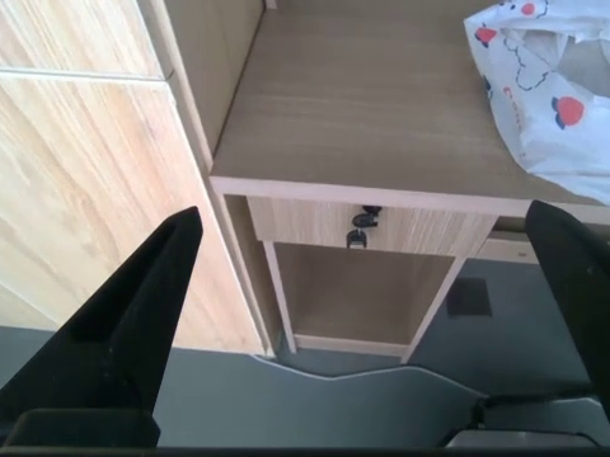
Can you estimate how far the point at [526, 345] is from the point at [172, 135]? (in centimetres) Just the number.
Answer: 101.2
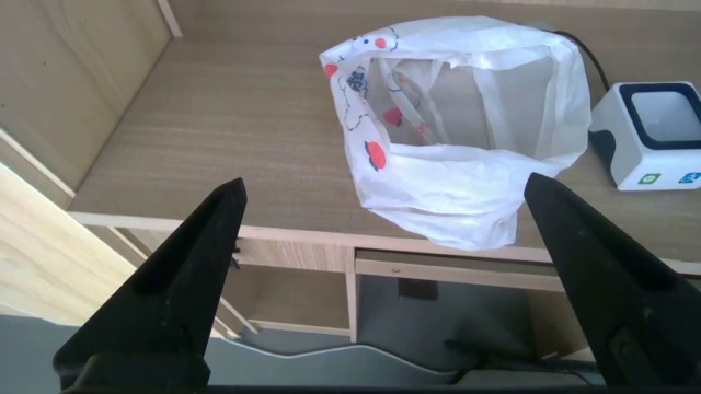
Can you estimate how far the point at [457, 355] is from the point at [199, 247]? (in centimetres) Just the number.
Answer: 102.0
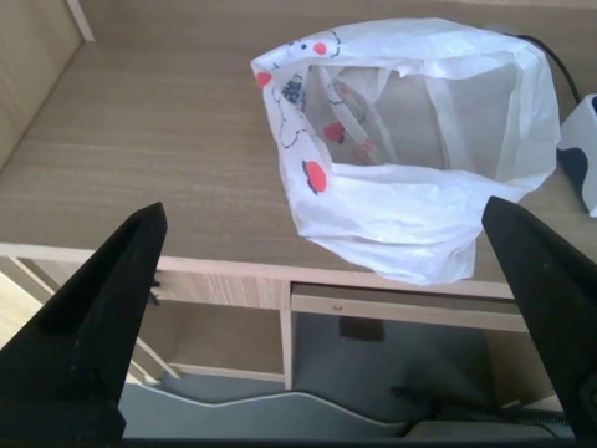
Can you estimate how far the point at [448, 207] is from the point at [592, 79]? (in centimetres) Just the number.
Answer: 39.6
